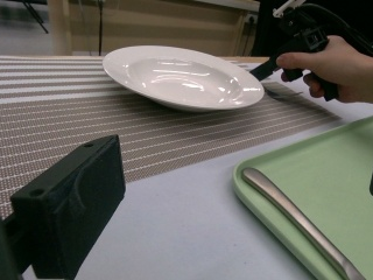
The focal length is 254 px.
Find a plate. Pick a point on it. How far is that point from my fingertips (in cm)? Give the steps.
Where the fingertips would meet: at (242, 144), depth ≈ 11.2 cm
Plate: at (184, 76), depth ≈ 39.7 cm
Forward = object depth − fingertip depth = 39.7 − 11.2 = 28.5 cm
Right of the fingertips ≈ -6.5 cm
Down from the fingertips ≈ -10.2 cm
Total distance = √(forward² + right² + down²) = √(28.5² + (-6.5)² + (-10.2)²) = 31.0 cm
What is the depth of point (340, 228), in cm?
20.8
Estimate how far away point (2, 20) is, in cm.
261.0
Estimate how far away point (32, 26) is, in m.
2.654
